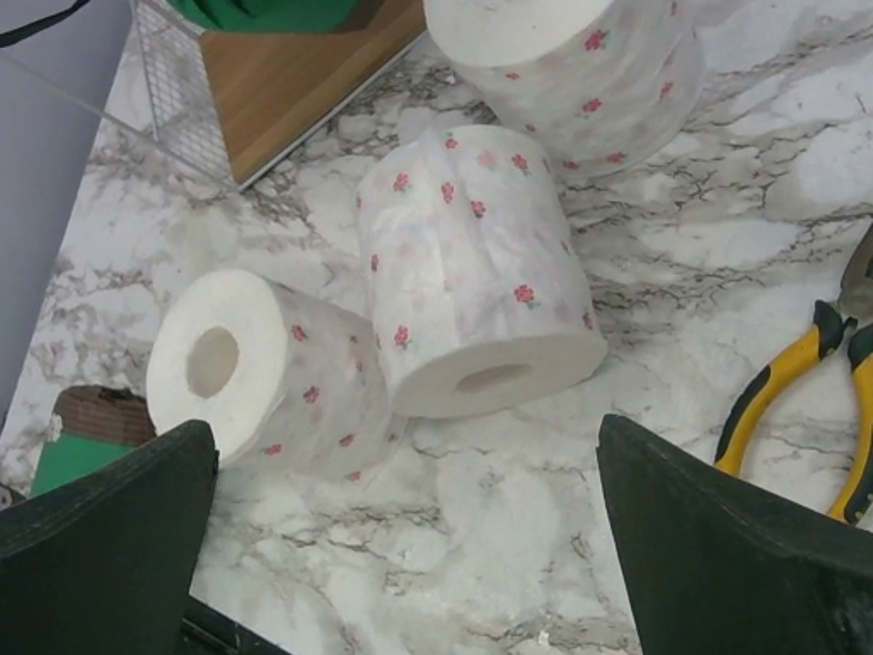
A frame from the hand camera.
For someone facing the camera, would it be right to tell them the pliers at column 872, row 282 is on their right compared to the white roll at column 481, row 307? Answer: no
Which direction, right or left, in the image should the pliers at column 872, row 282 be carried to place it onto the white roll at column 481, row 307? Answer: left
